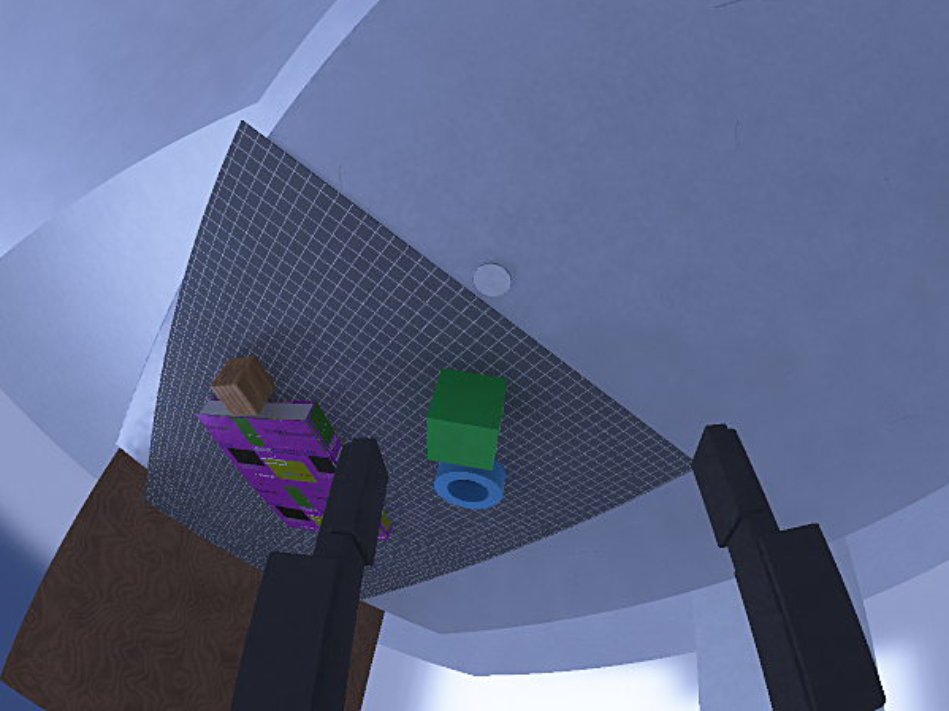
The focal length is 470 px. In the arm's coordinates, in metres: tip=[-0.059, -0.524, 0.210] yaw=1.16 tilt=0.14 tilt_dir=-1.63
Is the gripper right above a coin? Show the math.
Coin: pixel (491, 279)
Where the gripper would land: (556, 262)
Error right in the image ≈ -0.034 m
Error up in the image ≈ -0.010 m
Image right, in the arm's axes = (cos(yaw), sin(yaw)) = (cos(1.16), sin(1.16)) = (0.399, 0.917)
Image up, in the arm's axes = (-sin(yaw), cos(yaw)) = (-0.917, 0.399)
Move = error right × image right + error up × image up = -0.034 × (0.399, 0.917) + (-0.010) × (-0.917, 0.399) = (-0.004, -0.035) m
New position = tip + move = (-0.059, -0.524) + (-0.004, -0.035) = (-0.063, -0.559) m
Distance to move = √((-0.004)² + (-0.035)²) = 0.035 m
Lined up (within 0.02 m)? 0.035 ≥ 0.02, so no
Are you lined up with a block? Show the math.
Block: pixel (464, 418)
Where the gripper would land: (556, 262)
Error right in the image ≈ -0.047 m
Error up in the image ≈ -0.079 m
Image right, in the arm's axes = (cos(yaw), sin(yaw)) = (cos(1.16), sin(1.16)) = (0.399, 0.917)
Image up, in the arm's axes = (-sin(yaw), cos(yaw)) = (-0.917, 0.399)
Move = error right × image right + error up × image up = -0.047 × (0.399, 0.917) + (-0.079) × (-0.917, 0.399) = (0.054, -0.075) m
New position = tip + move = (-0.059, -0.524) + (0.054, -0.075) = (-0.005, -0.599) m
Distance to move = √(0.054² + (-0.075)²) = 0.092 m
Lined up (within 0.02 m)? 0.092 ≥ 0.02, so no
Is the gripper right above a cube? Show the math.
Cube: pixel (243, 385)
Where the gripper would land: (556, 262)
Error right in the image ≈ -0.207 m
Error up in the image ≈ -0.086 m
Image right, in the arm's axes = (cos(yaw), sin(yaw)) = (cos(1.16), sin(1.16)) = (0.399, 0.917)
Image up, in the arm's axes = (-sin(yaw), cos(yaw)) = (-0.917, 0.399)
Move = error right × image right + error up × image up = -0.207 × (0.399, 0.917) + (-0.086) × (-0.917, 0.399) = (-0.004, -0.224) m
New position = tip + move = (-0.059, -0.524) + (-0.004, -0.224) = (-0.063, -0.748) m
Distance to move = √((-0.004)² + (-0.224)²) = 0.224 m
Lined up (within 0.02 m)? 0.224 ≥ 0.02, so no
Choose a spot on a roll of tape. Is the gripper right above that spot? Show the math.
Roll of tape: pixel (469, 490)
Where the gripper would land: (556, 262)
Error right in the image ≈ -0.058 m
Error up in the image ≈ -0.202 m
Image right, in the arm's axes = (cos(yaw), sin(yaw)) = (cos(1.16), sin(1.16)) = (0.399, 0.917)
Image up, in the arm's axes = (-sin(yaw), cos(yaw)) = (-0.917, 0.399)
Move = error right × image right + error up × image up = -0.058 × (0.399, 0.917) + (-0.202) × (-0.917, 0.399) = (0.162, -0.134) m
New position = tip + move = (-0.059, -0.524) + (0.162, -0.134) = (0.103, -0.658) m
Distance to move = √(0.162² + (-0.134)²) = 0.210 m
Lined up (within 0.02 m)? 0.210 ≥ 0.02, so no
